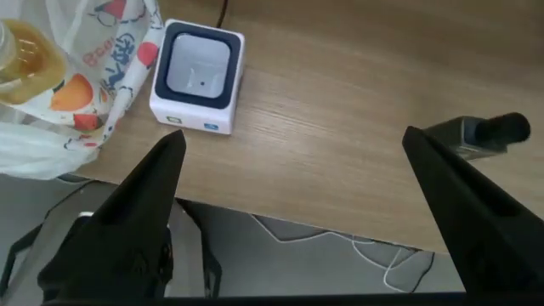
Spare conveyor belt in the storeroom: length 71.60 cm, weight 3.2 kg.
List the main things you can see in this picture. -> A wooden table, a white plastic bag with colourful prints, a container of yellowish liquid, a white and dark blue square device, a black and grey object, a chair and some cables are in view.
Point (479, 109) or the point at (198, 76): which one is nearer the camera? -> The point at (198, 76), by the look of it.
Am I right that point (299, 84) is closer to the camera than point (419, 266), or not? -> Yes.
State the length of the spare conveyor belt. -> 71.60 cm
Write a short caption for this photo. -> A gripper's view over a wooden tabletop with a few objects scattered near its edges.
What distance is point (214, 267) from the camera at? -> The camera is 914 mm from point (214, 267).
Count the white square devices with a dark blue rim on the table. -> Just one.
